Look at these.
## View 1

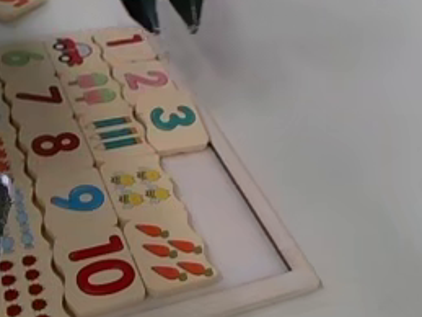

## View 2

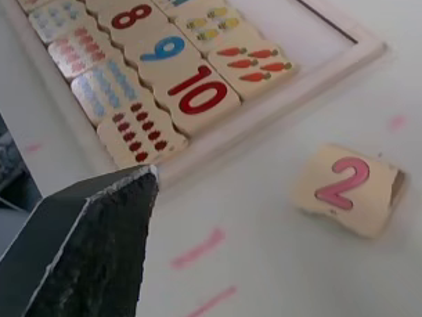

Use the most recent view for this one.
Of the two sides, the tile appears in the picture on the right.
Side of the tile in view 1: left.
